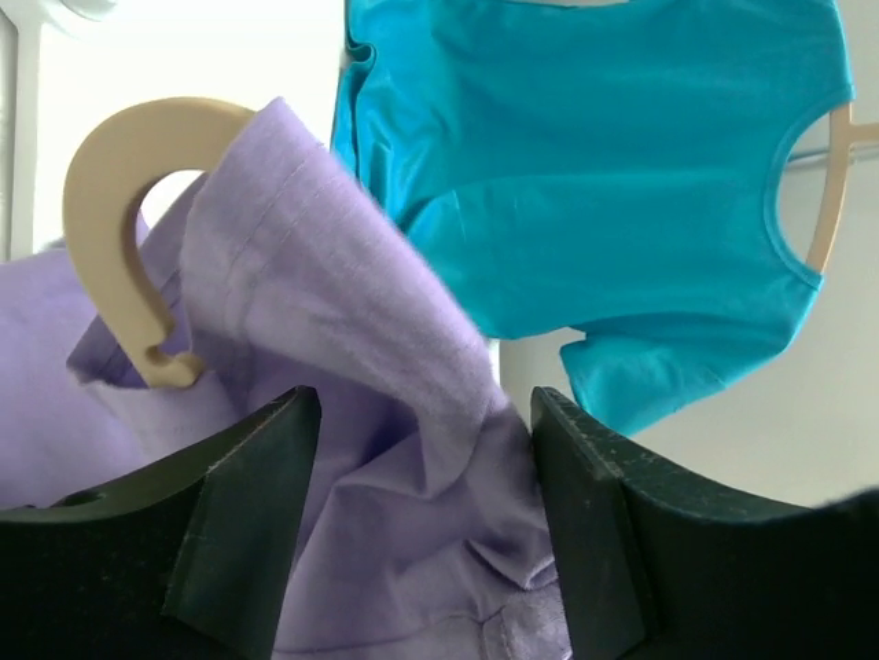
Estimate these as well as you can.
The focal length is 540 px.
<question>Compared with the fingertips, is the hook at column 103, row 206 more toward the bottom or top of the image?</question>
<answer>top</answer>
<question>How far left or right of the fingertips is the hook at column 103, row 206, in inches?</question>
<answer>left 3 inches</answer>
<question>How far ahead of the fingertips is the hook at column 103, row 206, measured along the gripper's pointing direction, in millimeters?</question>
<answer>18 millimeters</answer>
